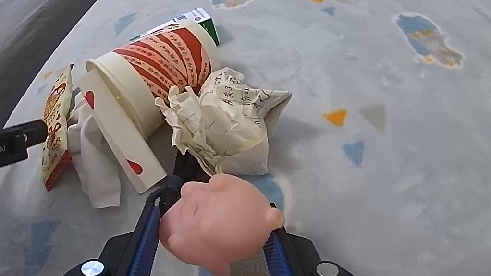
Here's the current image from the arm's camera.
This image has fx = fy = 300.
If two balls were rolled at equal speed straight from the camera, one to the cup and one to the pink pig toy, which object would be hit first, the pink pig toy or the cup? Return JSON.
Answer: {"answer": "the pink pig toy"}
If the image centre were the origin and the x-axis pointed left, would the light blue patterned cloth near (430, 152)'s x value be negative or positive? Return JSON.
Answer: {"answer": "negative"}
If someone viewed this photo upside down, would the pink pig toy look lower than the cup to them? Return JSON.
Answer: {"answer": "no"}
